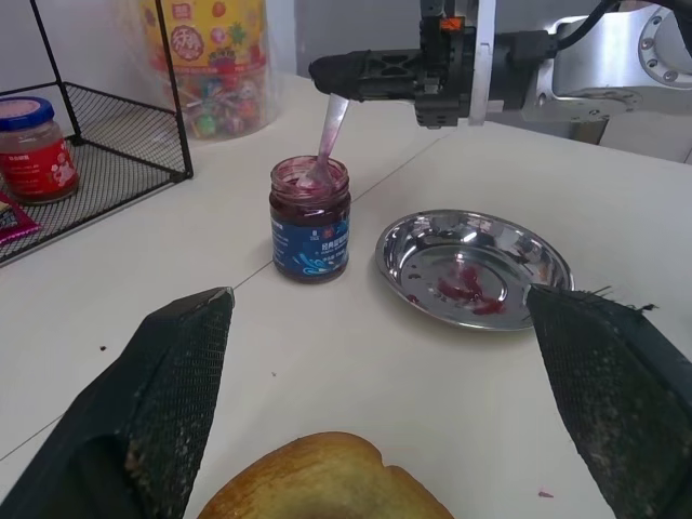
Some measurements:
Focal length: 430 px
From where this photo was taken, how far away is the surface at 610,337? 0.070 m
Roughly how far is the surface at 36,268 from the spoon at 330,123 in the actual scene? Don't guess: give None if it isn't shown. 0.252 m
I want the one farther from the camera, the surface at 226,314 or the jam at 305,182. Don't guess: give None if it isn't shown. the jam at 305,182
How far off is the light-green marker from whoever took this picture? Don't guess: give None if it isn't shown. None
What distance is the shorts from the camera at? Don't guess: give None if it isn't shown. None
Work out how far the surface at 30,276 is from the surface at 160,404. 0.334 m
